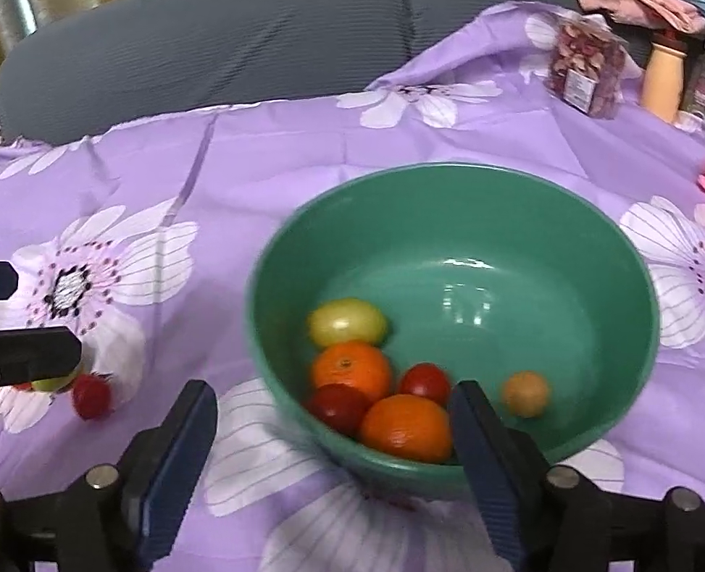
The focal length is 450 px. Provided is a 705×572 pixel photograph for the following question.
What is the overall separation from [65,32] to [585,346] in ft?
2.85

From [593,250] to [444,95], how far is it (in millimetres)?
374

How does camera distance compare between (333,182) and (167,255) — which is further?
(333,182)

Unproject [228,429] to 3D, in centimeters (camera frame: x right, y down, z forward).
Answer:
(-6.1, 7.2, 20.9)

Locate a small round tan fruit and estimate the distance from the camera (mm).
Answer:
[526,393], 214 mm

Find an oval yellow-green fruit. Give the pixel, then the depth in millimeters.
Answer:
(347, 322), 254 millimeters

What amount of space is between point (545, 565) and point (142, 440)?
0.277 feet

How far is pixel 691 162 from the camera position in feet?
1.45

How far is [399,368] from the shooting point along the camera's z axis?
255mm

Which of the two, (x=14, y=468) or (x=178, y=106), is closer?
(x=14, y=468)

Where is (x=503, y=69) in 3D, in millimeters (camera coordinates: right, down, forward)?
(225, -317, 578)

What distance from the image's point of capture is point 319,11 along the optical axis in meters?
0.56

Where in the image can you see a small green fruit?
(53,384)

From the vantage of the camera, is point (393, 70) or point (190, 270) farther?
point (393, 70)

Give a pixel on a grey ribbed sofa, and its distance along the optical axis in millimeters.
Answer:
(227, 35), 570 millimeters

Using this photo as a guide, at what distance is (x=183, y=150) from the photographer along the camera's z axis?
0.49m

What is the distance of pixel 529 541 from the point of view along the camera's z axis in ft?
0.21

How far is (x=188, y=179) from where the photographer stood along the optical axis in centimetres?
42.5

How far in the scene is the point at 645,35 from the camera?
1.681 ft

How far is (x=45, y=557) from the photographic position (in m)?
0.06

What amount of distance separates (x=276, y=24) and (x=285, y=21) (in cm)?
1.3

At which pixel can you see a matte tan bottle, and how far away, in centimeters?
(662, 82), 49.9 centimeters
